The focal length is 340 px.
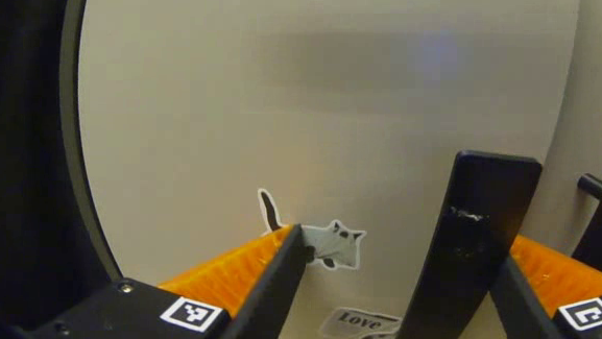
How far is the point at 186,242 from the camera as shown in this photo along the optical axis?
0.188m

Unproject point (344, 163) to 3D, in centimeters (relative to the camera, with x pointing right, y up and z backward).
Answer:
(1.9, 0.3, -14.2)

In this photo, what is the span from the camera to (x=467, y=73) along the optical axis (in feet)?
0.374

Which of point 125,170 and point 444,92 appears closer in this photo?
point 444,92

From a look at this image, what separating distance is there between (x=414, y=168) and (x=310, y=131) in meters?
0.048

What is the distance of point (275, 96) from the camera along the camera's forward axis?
0.137m

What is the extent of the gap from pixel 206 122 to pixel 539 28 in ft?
0.513

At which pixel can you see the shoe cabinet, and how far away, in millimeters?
(347, 57), 123 millimeters

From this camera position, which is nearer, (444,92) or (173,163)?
(444,92)

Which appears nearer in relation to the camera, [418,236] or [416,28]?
[416,28]

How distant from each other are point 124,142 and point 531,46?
8.30 inches

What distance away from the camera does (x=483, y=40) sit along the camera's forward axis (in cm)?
10.7

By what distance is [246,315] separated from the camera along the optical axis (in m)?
0.090

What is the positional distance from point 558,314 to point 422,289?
6.2 centimetres

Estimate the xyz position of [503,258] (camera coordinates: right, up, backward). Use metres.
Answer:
(0.071, -0.043, -0.106)

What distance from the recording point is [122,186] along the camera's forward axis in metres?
0.186

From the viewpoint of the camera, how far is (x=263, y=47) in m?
0.130

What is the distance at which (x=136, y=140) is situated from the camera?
0.551 feet
